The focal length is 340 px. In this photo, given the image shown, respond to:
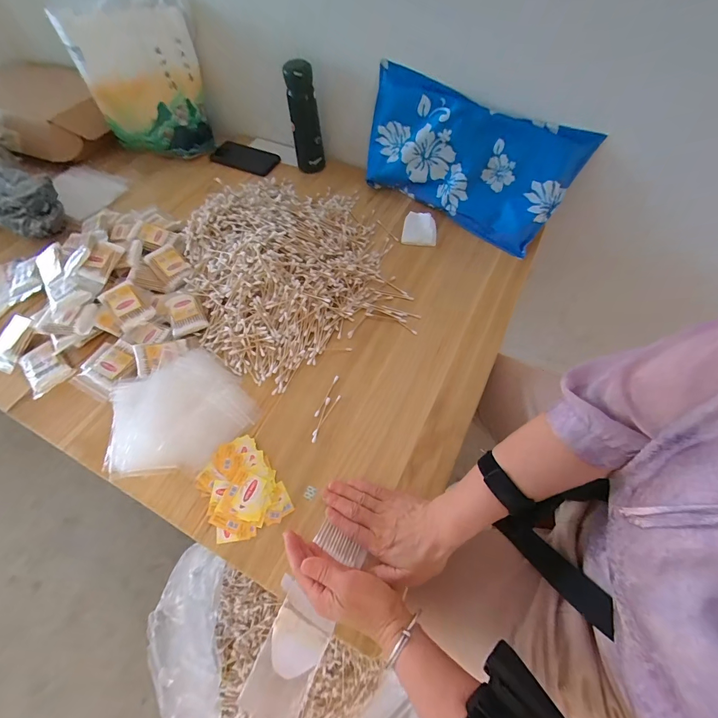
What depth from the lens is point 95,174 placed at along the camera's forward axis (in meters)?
0.724

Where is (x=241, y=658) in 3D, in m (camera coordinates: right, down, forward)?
(-0.220, 0.561, 0.640)

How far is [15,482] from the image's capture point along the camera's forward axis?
90.9 centimetres

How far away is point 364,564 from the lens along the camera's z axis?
401 mm

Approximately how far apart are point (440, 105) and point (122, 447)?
0.652 metres

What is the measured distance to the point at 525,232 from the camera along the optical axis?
22.09 inches

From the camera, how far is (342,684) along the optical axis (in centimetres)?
63.3

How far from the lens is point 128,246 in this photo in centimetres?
57.4

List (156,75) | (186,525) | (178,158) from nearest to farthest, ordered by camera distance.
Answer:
(186,525) < (156,75) < (178,158)

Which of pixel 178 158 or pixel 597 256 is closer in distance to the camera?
pixel 597 256

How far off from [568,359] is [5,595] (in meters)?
1.478

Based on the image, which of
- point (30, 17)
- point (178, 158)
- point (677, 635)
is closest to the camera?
point (677, 635)

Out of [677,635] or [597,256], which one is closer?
[677,635]

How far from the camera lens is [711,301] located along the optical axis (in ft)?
2.188

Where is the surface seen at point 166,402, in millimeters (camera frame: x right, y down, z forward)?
(-264, 59, 467)

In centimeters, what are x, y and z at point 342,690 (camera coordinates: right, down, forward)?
(-3.1, 61.0, 62.8)

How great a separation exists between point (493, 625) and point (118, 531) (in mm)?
918

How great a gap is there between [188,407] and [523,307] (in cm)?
71.9

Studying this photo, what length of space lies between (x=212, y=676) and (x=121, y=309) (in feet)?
2.194

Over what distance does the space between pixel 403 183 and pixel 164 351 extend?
0.496 m

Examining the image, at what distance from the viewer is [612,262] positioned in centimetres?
66.2

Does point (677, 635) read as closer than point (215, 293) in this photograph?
Yes

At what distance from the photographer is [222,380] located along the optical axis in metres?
0.497
